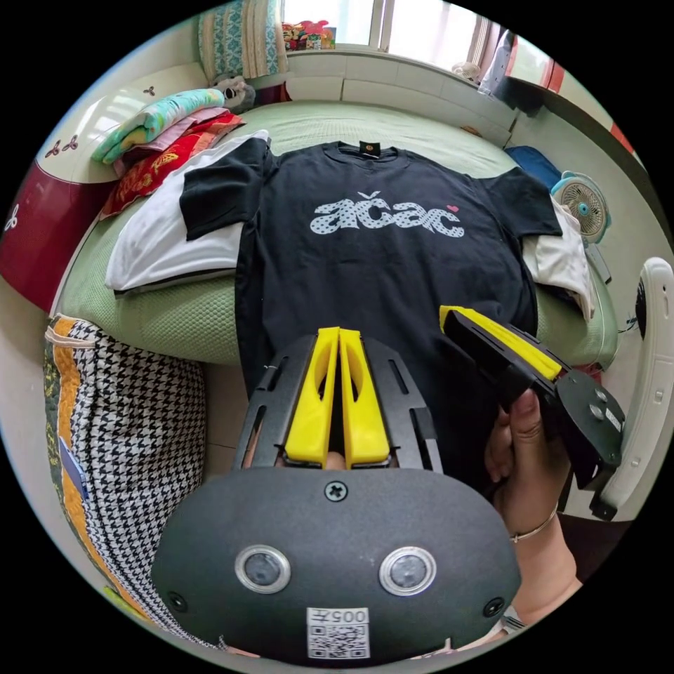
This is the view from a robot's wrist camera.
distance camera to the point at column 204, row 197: 22.0 centimetres
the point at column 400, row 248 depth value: 27.6 centimetres
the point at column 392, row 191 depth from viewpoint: 32.6 centimetres
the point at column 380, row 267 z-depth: 26.3 centimetres
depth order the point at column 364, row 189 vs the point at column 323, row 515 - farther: the point at column 364, row 189
